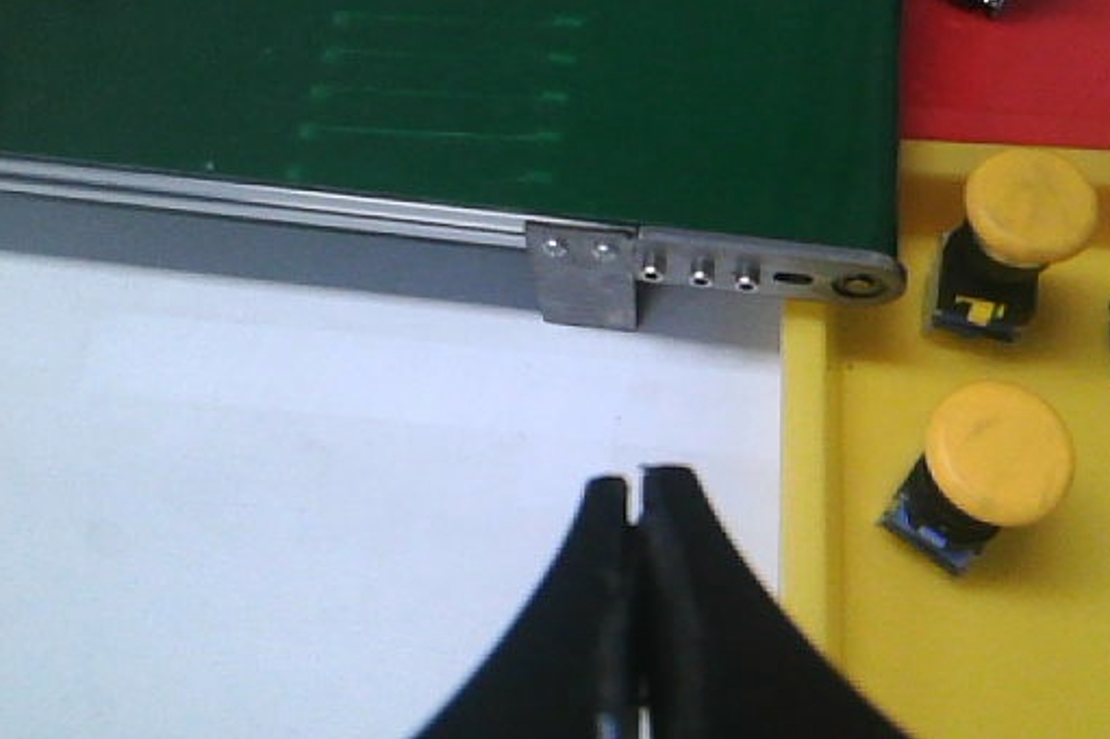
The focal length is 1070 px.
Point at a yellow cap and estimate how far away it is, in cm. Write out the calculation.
Position in the image: (998, 451)
Edge pixels: (950, 501), (1047, 404)
Size in the image = √((1047 − 950)² + (501 − 404)²) = 137 px
True size ≈ 3.7 cm
Distance = focal length × true size ÷ size in the image = 1070 × 3.7 ÷ 137 = 28.9 cm
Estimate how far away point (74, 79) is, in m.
0.338
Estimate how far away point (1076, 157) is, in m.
0.371
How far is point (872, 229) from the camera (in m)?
0.314
